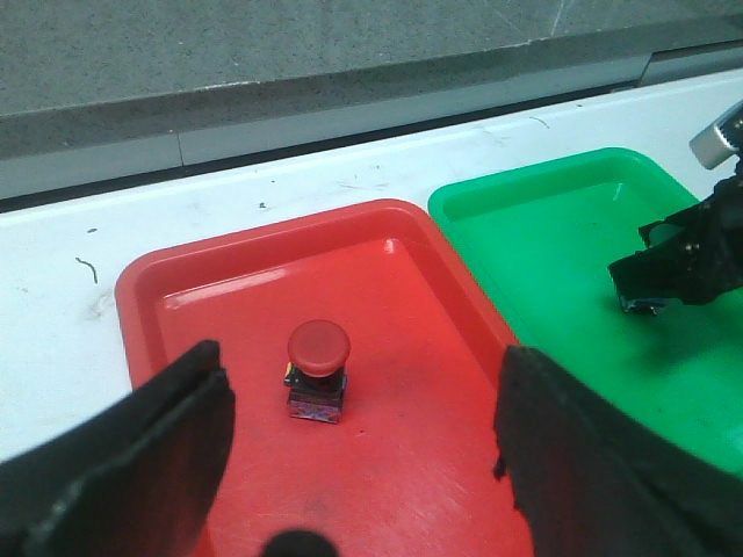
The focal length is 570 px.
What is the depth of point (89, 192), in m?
0.536
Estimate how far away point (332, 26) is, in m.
0.593
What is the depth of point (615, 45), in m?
0.669
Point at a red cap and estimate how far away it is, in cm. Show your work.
Location: (318, 342)
Opposite edges: (298, 367), (339, 326)
Apparent size = √((339 − 298)² + (367 − 326)²) = 58 px
Real size ≈ 3.6 cm
Distance from the camera = focal length × real size ÷ apparent size = 570 × 3.6 ÷ 58 = 35.4 cm
